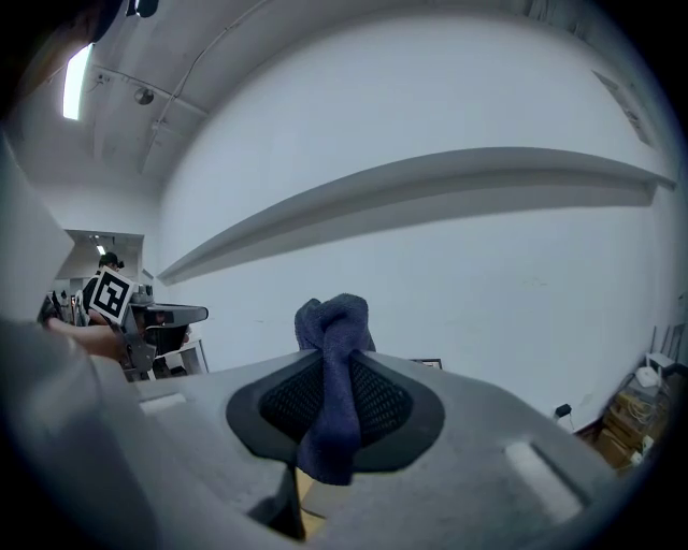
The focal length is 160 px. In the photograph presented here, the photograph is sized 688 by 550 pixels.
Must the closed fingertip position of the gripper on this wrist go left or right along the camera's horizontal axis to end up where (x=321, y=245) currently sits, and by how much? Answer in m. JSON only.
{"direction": "left", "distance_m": 0.070}

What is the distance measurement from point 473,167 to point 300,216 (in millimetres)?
683

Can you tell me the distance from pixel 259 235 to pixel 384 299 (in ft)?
2.25

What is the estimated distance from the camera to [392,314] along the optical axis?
559 millimetres

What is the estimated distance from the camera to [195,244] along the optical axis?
837 millimetres

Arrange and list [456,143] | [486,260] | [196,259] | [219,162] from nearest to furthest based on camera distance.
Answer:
[456,143]
[486,260]
[219,162]
[196,259]

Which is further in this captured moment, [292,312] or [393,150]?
[292,312]

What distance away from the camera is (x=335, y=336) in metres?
0.10

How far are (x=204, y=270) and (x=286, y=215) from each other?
3.161 feet

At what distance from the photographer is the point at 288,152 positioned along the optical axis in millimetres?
517

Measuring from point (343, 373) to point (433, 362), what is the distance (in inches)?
22.27

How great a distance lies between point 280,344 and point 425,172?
96.9 centimetres

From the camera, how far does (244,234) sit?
2.620 ft

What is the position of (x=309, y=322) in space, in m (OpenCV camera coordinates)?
(-0.022, 0.034, 0.107)

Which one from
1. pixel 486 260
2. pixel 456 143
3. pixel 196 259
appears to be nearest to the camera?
pixel 456 143

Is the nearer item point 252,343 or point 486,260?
point 486,260

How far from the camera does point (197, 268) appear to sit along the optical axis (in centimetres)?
113.4

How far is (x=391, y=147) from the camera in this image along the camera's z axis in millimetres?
378

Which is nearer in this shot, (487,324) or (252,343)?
(487,324)

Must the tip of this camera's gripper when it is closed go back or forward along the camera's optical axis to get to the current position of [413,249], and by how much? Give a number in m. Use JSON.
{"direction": "forward", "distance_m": 0.415}

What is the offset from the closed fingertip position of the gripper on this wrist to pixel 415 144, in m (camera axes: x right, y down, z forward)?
(0.211, -0.404, 0.246)

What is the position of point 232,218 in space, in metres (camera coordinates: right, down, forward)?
(-0.499, -0.250, 0.649)

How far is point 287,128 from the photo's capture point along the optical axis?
523 millimetres

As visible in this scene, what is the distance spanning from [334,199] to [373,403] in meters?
0.62

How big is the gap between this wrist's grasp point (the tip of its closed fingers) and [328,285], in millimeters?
547

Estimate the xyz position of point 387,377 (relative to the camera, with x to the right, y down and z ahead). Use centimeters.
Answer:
(2.2, 5.1, 6.8)

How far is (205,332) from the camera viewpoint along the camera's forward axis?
113.9cm
